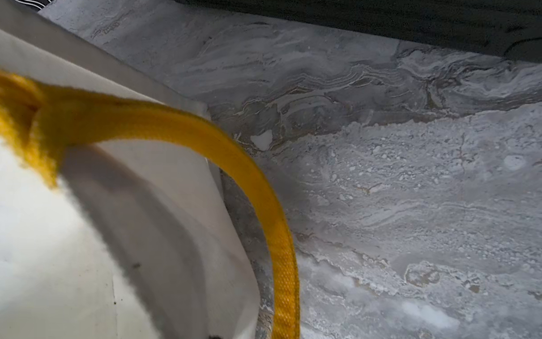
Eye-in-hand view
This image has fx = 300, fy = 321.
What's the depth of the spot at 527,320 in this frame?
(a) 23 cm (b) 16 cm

a

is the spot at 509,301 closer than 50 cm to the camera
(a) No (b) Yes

b

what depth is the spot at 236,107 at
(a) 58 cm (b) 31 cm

b

